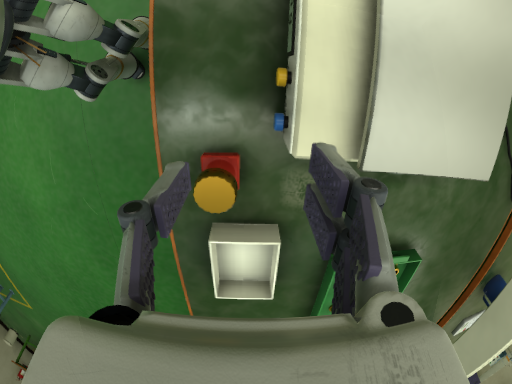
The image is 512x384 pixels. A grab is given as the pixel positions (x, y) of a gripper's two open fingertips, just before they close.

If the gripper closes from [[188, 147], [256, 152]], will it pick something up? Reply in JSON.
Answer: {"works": false, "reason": "slips"}

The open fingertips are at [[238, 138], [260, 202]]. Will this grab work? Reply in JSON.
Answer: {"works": false, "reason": "slips"}

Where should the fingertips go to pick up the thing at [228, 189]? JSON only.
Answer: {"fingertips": [[189, 172], [247, 188]]}

